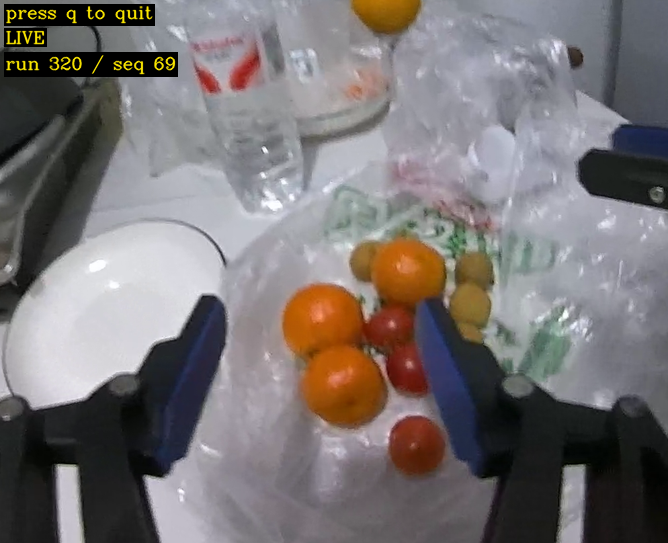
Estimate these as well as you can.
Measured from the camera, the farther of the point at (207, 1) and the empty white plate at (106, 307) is the empty white plate at (106, 307).
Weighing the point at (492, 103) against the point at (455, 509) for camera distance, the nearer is the point at (455, 509).
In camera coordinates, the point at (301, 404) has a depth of 21.4 centimetres.
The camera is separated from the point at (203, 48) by 24.1 centimetres.
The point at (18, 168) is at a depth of 30.6 centimetres.
